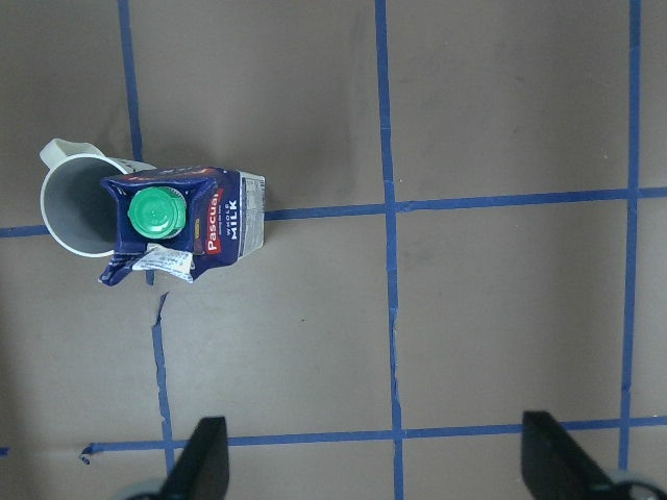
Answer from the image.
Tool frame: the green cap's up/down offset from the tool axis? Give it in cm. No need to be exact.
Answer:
up: 7
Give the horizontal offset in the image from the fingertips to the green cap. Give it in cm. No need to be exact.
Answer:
left: 12
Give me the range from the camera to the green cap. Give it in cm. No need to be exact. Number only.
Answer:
29
